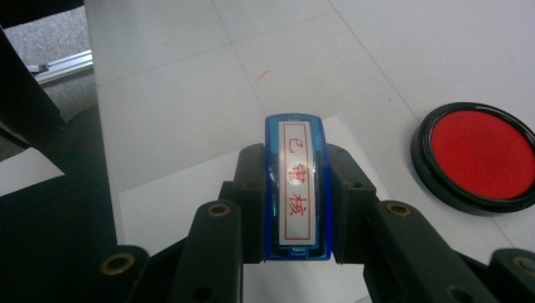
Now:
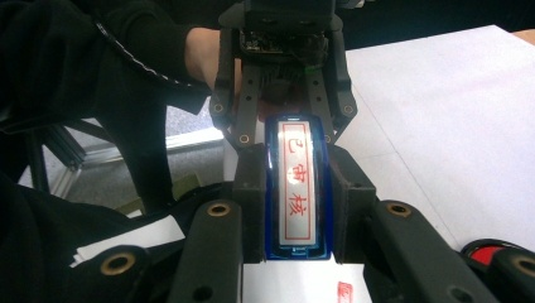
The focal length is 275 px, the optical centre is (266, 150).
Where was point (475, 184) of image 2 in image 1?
[433, 41]
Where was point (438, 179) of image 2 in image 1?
[390, 41]
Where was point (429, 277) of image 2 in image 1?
on the gripper
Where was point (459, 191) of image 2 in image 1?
[416, 51]
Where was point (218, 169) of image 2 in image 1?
hidden
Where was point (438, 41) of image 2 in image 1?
out of view
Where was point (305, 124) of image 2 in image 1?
moved
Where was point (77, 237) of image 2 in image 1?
out of view
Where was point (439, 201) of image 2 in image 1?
[392, 67]
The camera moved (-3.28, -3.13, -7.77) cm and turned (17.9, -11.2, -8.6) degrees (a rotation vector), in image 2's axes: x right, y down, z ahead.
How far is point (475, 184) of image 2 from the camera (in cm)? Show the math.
In image 1: (433, 41)
Lens distortion: small
With the camera's turn undone = (433, 41) rotated by (-17.9, 11.2, 8.6) degrees = (513, 155)
Shift in x = 513 - 475 = 38 px
Pixels from centre = 513 - 266 = 247 px
Depth = (focal length × move right - pixels from centre × move ahead) / shift = (275 × (-3.28) - 247 × (-7.77)) / 38 = (-902 - (-1919.19)) / 38 = 1017.19 / 38 = 26.8 cm
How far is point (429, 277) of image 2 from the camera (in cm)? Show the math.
In image 1: it moves with the camera, so can't triangulate
Depth by eye ≈ 4.9 cm
